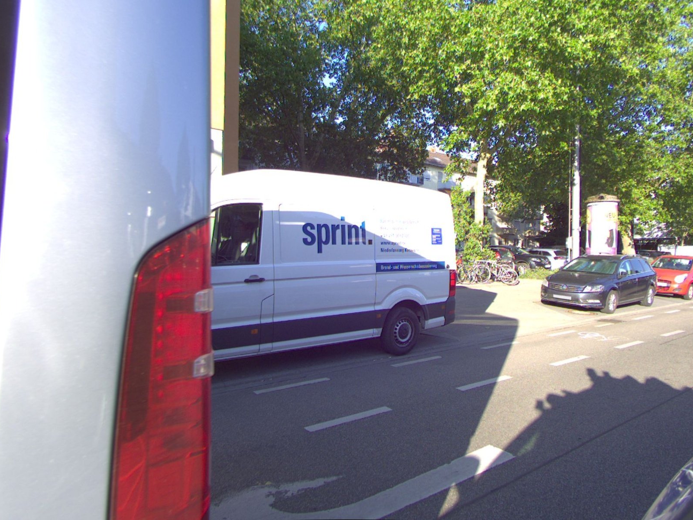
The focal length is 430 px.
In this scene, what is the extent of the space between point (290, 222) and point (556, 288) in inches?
349

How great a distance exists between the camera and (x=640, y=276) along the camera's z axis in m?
12.1

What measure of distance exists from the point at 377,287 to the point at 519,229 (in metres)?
69.8

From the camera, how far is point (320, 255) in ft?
18.6

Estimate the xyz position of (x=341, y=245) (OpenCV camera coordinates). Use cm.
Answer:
(-6, -19, 582)

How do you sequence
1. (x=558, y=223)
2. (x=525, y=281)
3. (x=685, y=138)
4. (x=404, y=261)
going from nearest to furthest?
(x=404, y=261) < (x=525, y=281) < (x=685, y=138) < (x=558, y=223)

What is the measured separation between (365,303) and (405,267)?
85 centimetres

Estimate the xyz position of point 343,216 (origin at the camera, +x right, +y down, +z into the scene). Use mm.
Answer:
(-38, -577, 5874)

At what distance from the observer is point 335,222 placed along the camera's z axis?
18.9ft

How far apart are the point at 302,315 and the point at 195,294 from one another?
1.37m

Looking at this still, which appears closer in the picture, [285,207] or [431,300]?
[285,207]

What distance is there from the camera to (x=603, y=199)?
22301mm

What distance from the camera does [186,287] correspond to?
15.4 feet

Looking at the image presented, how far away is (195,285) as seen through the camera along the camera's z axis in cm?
474

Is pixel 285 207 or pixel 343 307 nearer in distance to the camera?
pixel 285 207

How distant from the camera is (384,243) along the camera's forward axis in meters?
6.24

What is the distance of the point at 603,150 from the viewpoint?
80.1 feet

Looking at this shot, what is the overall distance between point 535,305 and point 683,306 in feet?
16.2

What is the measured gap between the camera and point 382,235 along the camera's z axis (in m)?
6.24

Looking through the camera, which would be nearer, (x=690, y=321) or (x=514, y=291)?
(x=690, y=321)

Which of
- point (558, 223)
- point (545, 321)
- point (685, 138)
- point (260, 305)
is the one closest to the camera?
point (260, 305)

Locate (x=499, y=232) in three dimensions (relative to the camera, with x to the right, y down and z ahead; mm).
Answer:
(23707, -4152, 66466)

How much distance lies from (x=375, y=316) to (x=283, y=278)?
4.99ft
